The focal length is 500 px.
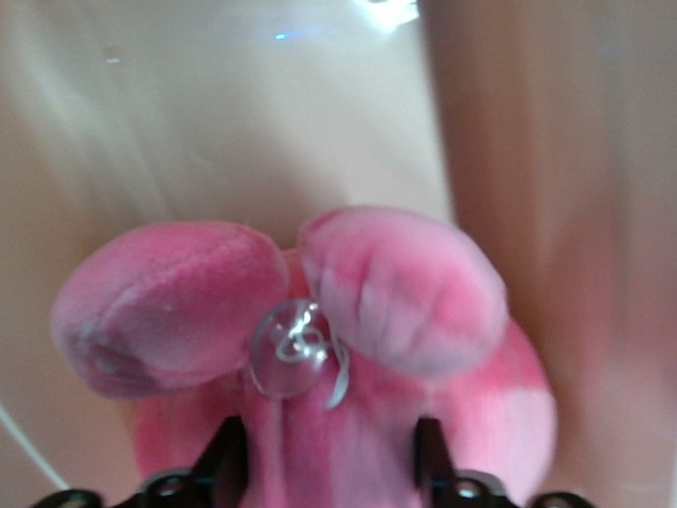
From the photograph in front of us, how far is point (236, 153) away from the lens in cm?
24.2

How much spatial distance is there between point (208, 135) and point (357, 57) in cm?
7.8

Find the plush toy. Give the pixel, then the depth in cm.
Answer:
(391, 289), 13.9 cm

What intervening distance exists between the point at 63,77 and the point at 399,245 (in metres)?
0.171

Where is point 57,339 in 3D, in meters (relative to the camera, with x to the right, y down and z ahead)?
(-0.078, 0.024, 0.141)

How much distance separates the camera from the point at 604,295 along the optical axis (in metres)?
0.274

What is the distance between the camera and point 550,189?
0.834ft

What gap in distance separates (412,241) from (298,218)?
4.70 inches

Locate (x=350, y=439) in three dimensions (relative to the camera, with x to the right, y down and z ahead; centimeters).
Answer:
(0.4, 5.6, 14.8)

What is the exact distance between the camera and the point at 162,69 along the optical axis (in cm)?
22.4

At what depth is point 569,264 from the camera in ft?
0.880

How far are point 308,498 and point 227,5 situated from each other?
195 millimetres

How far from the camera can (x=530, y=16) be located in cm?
22.4

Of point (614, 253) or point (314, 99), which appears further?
point (614, 253)

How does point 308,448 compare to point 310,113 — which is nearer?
point 308,448

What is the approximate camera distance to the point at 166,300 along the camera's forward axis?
0.141 metres

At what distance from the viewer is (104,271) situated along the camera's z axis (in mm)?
142

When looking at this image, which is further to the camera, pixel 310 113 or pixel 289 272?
pixel 310 113
